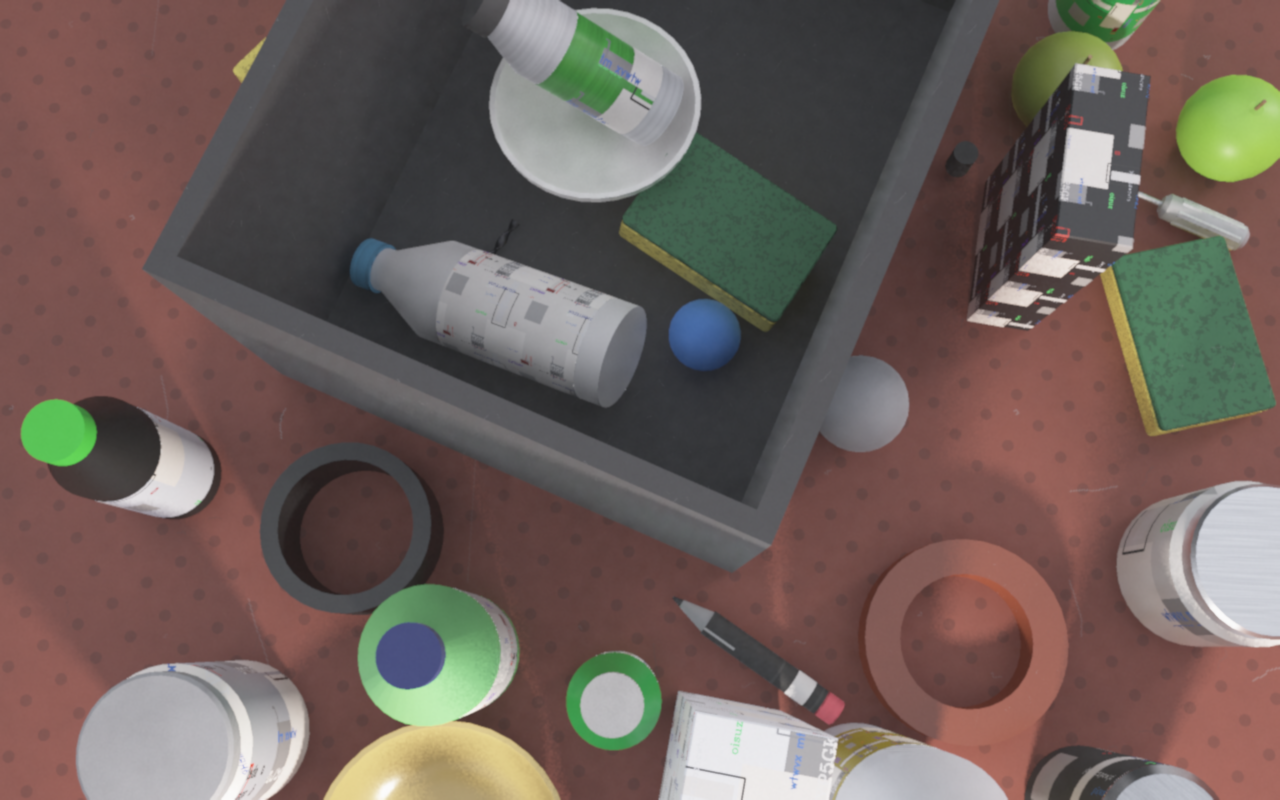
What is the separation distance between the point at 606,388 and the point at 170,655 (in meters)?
0.304

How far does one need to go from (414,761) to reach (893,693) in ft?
0.902

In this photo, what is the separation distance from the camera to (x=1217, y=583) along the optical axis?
2.105 feet

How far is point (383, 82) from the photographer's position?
2.278ft

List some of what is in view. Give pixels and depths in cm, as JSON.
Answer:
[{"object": "cap", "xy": [961, 159], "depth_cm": 76.7}, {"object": "ball", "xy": [866, 406], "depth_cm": 70.3}]

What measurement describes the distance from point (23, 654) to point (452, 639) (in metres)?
0.310

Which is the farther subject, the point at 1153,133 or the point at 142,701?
the point at 1153,133

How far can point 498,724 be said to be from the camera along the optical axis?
2.375 feet

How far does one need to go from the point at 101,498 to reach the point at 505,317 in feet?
0.751

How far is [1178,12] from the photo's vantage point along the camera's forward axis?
81.1 centimetres

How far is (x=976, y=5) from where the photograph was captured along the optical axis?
572mm

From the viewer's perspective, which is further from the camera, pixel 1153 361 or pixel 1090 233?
pixel 1153 361

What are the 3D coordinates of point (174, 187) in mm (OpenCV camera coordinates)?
(-294, -134, 786)

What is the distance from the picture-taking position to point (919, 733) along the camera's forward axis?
724 mm

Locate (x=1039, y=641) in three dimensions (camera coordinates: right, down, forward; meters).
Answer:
(0.228, 0.138, 0.710)

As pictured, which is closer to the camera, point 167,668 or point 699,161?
point 167,668

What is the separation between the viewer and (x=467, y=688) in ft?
1.965

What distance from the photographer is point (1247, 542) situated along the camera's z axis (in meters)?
0.646
